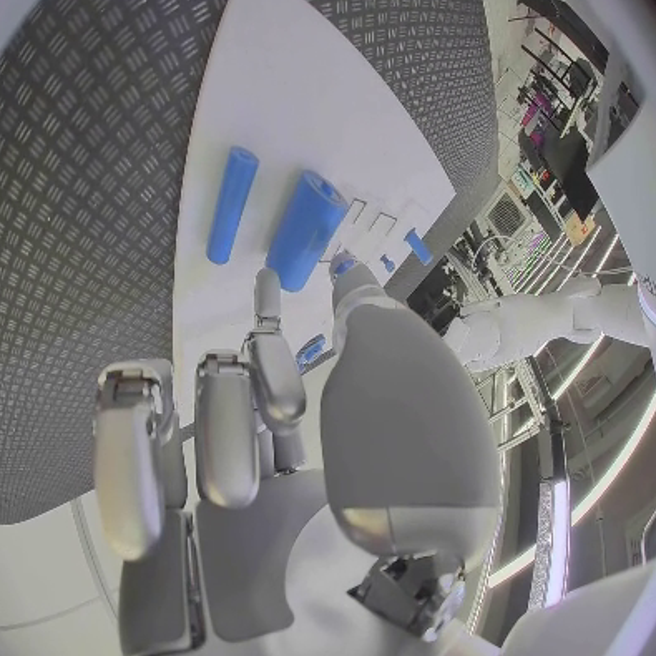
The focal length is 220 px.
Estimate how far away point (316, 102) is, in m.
0.093
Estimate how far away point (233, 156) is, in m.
0.083
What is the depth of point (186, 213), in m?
0.100
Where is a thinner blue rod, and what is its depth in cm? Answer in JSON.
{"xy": [231, 201], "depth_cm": 9.4}
